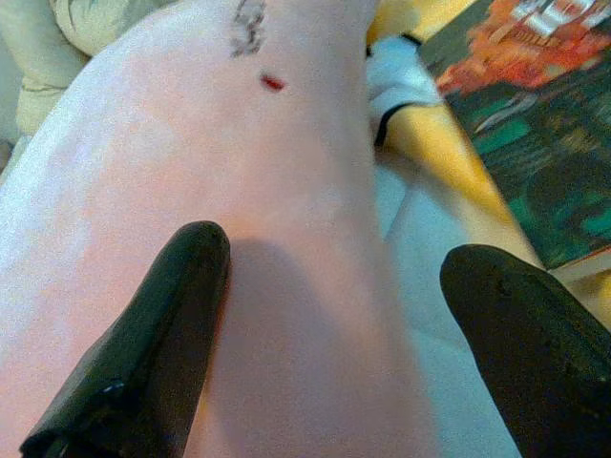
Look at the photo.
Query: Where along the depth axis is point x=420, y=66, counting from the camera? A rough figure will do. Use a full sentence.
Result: From the viewpoint of this photo, point x=420, y=66 is 23 centimeters away.
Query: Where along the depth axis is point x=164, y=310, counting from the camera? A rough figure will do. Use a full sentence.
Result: From the viewpoint of this photo, point x=164, y=310 is 6 centimeters away.
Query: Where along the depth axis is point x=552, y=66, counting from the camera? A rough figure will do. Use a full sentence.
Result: From the viewpoint of this photo, point x=552, y=66 is 17 centimeters away.
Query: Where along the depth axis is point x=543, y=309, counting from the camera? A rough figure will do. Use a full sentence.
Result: From the viewpoint of this photo, point x=543, y=309 is 7 centimeters away.
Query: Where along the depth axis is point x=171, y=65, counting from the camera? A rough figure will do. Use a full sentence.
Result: From the viewpoint of this photo, point x=171, y=65 is 16 centimeters away.
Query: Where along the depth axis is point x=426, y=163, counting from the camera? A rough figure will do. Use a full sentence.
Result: From the viewpoint of this photo, point x=426, y=163 is 20 centimeters away.
